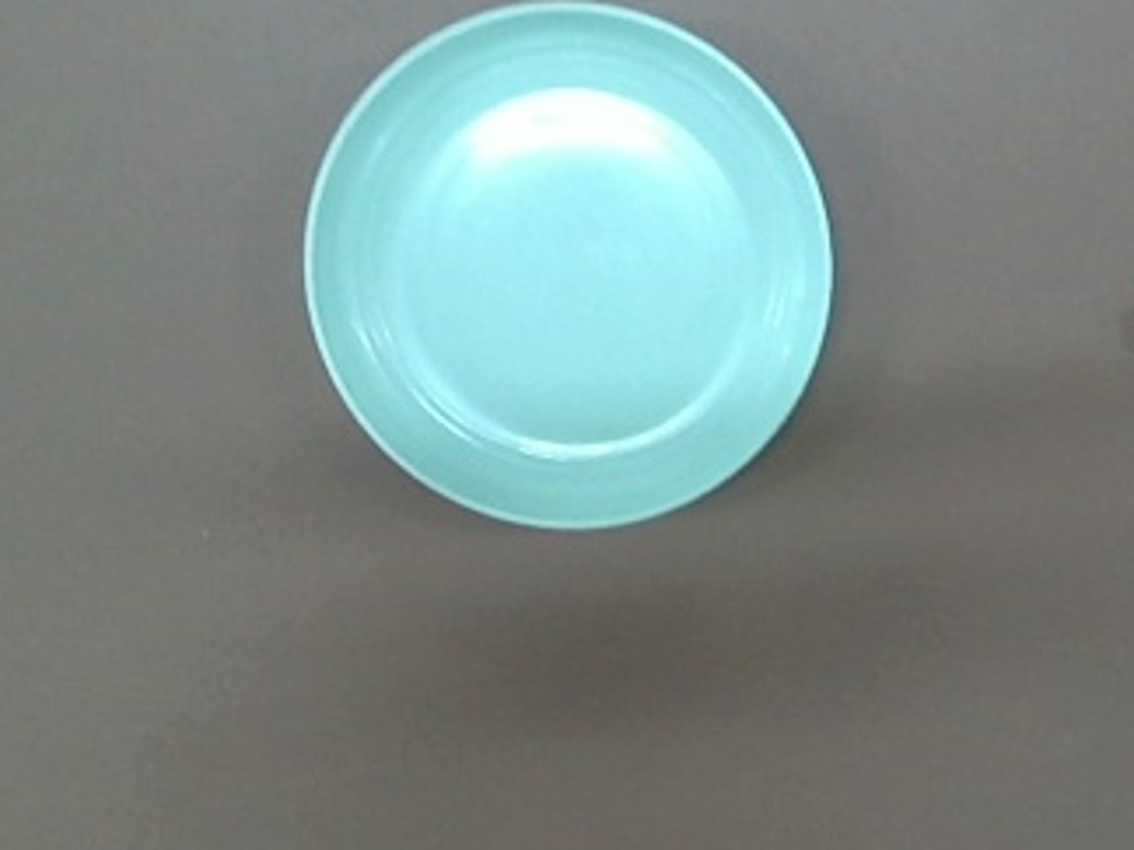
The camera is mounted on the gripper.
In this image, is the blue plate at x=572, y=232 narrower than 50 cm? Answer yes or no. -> Yes.
